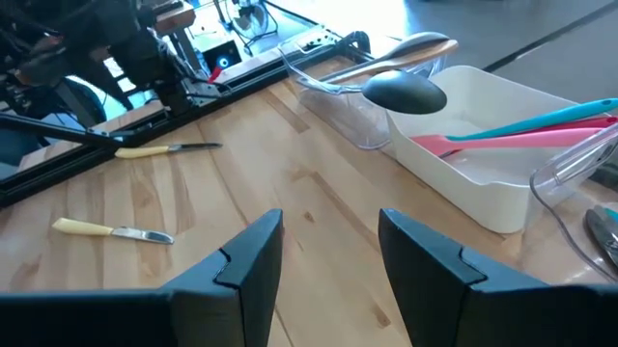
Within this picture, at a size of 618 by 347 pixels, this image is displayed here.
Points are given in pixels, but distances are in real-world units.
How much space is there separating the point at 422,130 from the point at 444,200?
0.114m

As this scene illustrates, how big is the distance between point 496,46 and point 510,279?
2697 mm

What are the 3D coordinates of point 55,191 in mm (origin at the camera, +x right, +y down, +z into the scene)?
(-457, 37, 566)

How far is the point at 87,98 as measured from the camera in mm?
1467

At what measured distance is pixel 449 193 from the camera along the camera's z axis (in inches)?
13.72

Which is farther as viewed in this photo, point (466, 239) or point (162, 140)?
point (162, 140)

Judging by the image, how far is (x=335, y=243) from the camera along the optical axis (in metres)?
0.354

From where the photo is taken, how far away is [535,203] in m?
0.258

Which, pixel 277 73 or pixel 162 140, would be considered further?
pixel 277 73

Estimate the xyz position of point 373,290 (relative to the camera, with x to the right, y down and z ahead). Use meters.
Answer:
(0.064, 0.116, 0.305)

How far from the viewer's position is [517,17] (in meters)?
2.472

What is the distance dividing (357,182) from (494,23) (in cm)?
279.4

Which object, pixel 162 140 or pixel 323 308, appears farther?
pixel 162 140

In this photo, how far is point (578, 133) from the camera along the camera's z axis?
11.19 inches

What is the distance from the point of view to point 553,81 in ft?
5.920

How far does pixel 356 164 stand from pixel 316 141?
0.089 meters

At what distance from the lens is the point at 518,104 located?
0.364 m

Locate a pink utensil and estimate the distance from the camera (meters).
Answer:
(501, 141), 0.333 meters

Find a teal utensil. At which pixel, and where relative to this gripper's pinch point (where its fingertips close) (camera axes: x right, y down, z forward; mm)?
(541,123), offset (227, -67, 208)
